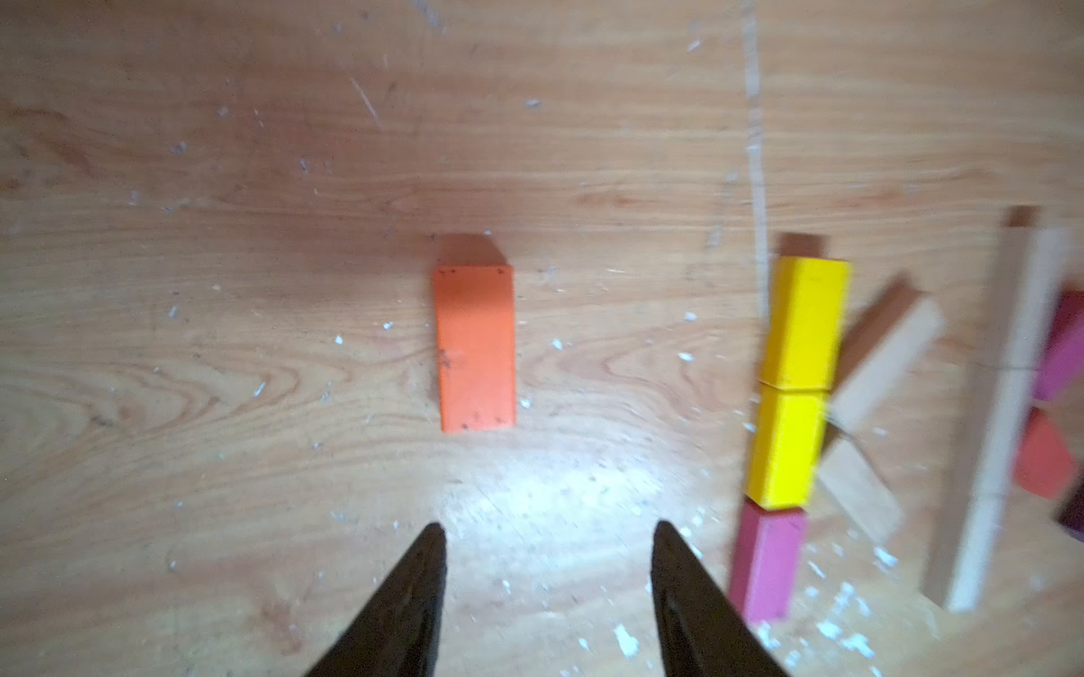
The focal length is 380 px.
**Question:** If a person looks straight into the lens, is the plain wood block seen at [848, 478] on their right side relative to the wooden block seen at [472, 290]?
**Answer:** no

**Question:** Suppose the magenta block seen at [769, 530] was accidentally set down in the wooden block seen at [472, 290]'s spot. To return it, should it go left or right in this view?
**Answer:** right

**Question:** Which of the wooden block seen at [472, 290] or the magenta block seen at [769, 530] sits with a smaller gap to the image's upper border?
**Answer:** the wooden block

